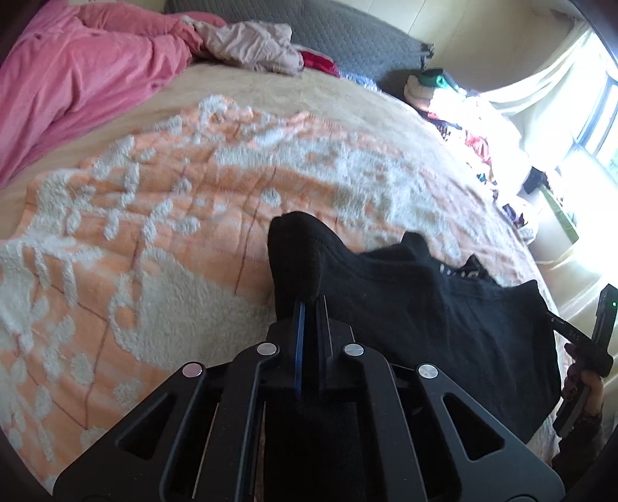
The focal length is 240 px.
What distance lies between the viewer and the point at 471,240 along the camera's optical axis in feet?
1.139

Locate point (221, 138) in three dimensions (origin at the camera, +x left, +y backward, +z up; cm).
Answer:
(10.9, -26.1, 13.5)

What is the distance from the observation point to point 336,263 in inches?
6.24

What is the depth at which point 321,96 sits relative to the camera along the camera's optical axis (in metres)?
0.653

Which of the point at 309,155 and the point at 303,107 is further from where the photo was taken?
the point at 303,107

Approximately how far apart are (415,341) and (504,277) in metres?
0.329

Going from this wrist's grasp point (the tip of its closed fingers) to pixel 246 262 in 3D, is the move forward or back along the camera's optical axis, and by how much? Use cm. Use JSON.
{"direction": "forward", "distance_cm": 3.7}

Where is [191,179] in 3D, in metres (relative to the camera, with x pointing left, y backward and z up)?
(0.103, -0.185, 0.059)

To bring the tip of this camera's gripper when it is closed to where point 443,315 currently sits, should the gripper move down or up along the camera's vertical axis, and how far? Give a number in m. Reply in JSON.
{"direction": "down", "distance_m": 0.021}

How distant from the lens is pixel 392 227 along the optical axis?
26.8 cm

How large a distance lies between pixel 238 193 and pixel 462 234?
353 millimetres

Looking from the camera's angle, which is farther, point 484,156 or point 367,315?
point 484,156

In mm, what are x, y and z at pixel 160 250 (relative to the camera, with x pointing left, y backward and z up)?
(103, -143, -3)

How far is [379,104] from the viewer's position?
92.8 cm

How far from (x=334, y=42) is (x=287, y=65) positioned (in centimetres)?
97.6

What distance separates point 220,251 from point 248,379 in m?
0.119

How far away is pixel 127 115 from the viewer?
0.276m

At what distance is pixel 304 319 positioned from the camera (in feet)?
0.341

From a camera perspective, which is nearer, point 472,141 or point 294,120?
point 294,120

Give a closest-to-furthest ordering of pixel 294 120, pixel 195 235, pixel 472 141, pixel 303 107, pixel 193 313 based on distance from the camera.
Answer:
pixel 193 313 → pixel 195 235 → pixel 294 120 → pixel 303 107 → pixel 472 141

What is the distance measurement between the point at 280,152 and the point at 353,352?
26.6 centimetres

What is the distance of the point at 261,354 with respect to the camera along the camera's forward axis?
2.84 inches

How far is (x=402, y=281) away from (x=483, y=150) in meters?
1.783

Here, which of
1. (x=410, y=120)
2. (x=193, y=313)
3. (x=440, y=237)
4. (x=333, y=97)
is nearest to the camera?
(x=193, y=313)

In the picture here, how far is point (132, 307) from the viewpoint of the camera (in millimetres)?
114

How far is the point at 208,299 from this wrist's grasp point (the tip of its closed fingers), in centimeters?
6.4

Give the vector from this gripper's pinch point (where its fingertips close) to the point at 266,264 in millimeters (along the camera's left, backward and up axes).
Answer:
(30, -43, 21)
